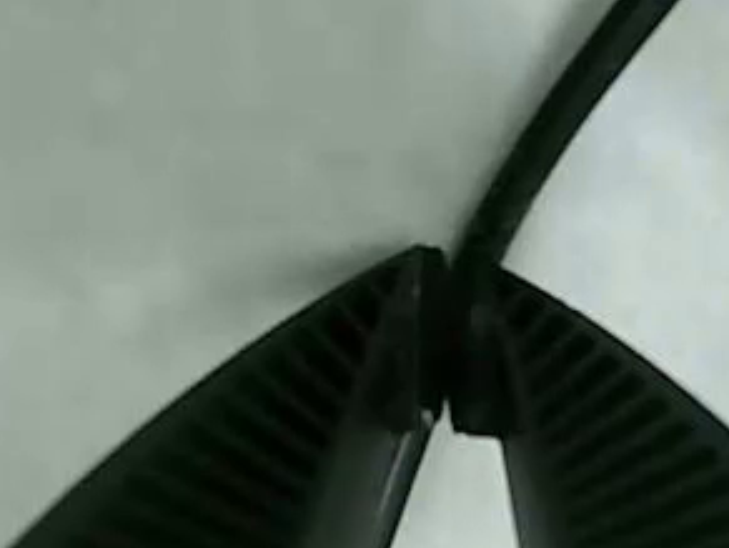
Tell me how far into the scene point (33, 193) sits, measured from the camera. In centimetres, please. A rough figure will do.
Seen from the camera, point (33, 193) lies at a depth of 12 centimetres.
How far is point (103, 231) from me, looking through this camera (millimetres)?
Looking through the camera, point (103, 231) is about 123 millimetres away.
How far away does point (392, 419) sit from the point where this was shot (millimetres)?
Along the camera's viewing axis, point (392, 419) is 111 millimetres out.
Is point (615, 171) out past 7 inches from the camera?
no
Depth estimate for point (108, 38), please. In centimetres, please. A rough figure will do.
Point (108, 38) lies at roughly 11 centimetres from the camera.
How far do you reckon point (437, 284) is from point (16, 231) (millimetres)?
Measured point to point, point (437, 284) and point (16, 231) are 44 millimetres apart.
